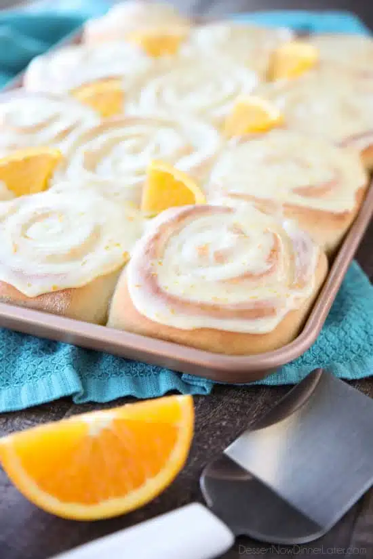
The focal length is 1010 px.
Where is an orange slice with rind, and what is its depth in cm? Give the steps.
Position in the image: (168, 189)
Edge pixels: (144, 188), (201, 191)
Span in pixels = √((201 - 144)² + (191 - 188)²) = 57 px
Real span ≈ 2.9 cm
Distance from the camera = focal length · real span / span in pixels = 1010 · 2.9 / 57 = 51.4 cm
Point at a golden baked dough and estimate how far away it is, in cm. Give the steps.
Position in the image: (220, 280)
Edge pixels: (116, 288), (325, 272)
Span in pixels = √((325 - 116)² + (288 - 272)²) = 210 px
Real span ≈ 9.3 cm
Distance from the camera = focal length · real span / span in pixels = 1010 · 9.3 / 210 = 44.7 cm
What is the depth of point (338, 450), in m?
0.405
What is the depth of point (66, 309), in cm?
45.5
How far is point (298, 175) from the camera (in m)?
0.527
